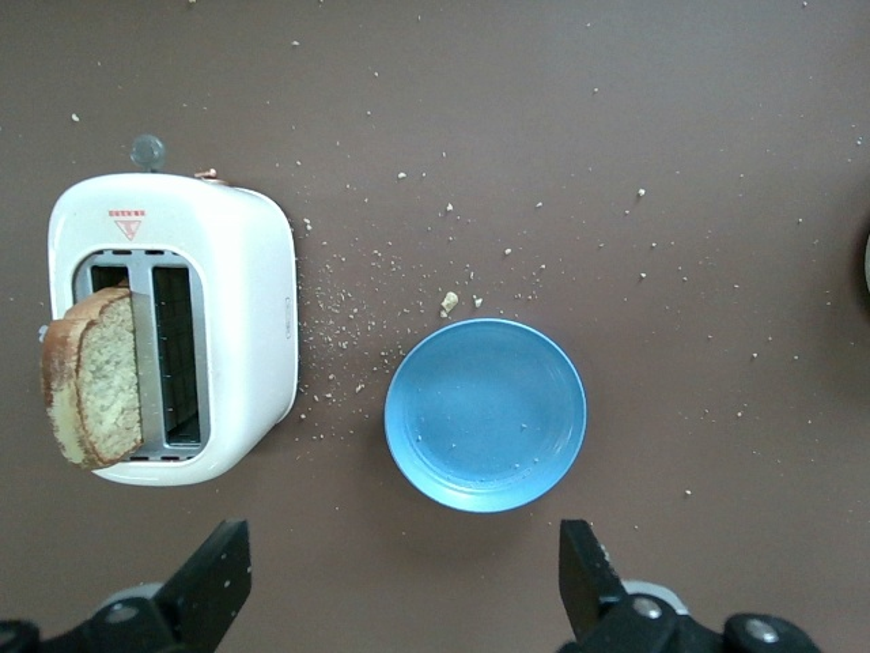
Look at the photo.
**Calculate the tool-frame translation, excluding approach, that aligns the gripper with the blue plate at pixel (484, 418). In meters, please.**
0.056 meters right, 0.058 meters down.

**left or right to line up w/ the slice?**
Left.

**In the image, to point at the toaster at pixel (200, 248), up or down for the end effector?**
Up.

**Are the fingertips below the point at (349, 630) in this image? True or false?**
False.

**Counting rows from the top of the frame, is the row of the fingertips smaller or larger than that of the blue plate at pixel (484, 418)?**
Larger.

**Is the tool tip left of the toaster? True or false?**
False.

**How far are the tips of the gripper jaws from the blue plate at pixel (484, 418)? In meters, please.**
Around 0.378 meters.

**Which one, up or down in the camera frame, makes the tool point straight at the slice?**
Up.

